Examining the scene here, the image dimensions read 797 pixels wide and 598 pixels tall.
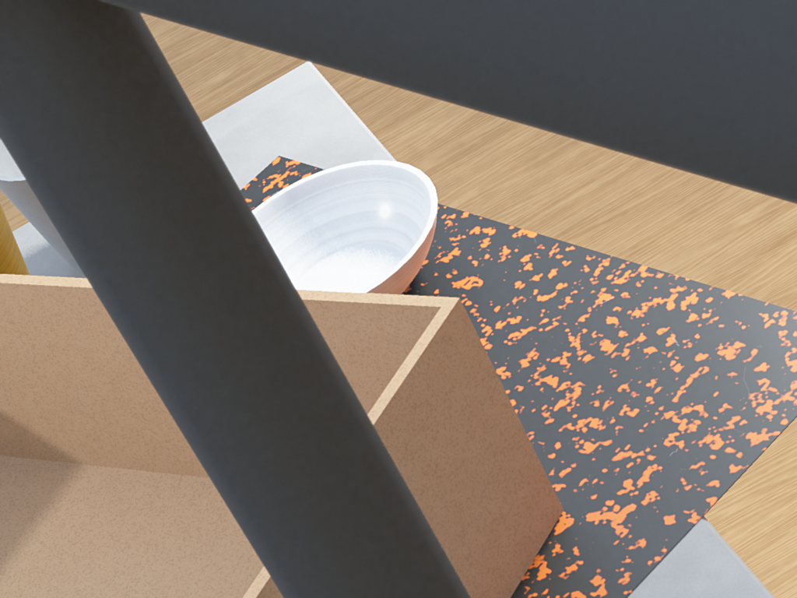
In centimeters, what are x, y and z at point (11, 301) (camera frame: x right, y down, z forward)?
(-17.5, 0.1, 125.8)

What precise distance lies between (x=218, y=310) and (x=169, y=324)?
0.47 inches

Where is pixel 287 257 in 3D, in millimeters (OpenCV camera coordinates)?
(-55, -21, 1381)

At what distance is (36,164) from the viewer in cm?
62.7

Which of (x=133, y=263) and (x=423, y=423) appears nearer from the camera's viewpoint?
(x=133, y=263)

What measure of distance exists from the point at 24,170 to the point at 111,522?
2.181 ft

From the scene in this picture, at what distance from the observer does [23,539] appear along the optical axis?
130.0cm

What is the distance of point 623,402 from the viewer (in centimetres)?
121.1

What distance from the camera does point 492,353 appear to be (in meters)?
1.275

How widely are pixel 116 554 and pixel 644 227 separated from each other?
167.2 centimetres

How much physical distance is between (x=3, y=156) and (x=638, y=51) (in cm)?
96.0

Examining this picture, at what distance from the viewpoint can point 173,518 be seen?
1268mm

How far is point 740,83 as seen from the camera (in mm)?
531

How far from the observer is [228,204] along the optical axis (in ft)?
2.119

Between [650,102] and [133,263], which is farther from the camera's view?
[133,263]

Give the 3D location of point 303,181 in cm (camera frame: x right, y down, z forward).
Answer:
(-4.7, -5.9, 138.6)

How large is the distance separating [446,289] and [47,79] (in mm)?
725

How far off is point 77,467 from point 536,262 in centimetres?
23.9

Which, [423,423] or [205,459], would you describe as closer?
[205,459]

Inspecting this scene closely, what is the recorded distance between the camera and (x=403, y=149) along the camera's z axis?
3.178 m

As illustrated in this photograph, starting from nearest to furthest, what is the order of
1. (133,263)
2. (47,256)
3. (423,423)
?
(133,263)
(423,423)
(47,256)

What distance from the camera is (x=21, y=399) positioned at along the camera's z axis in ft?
4.312

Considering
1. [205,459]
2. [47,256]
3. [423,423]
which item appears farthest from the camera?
[47,256]
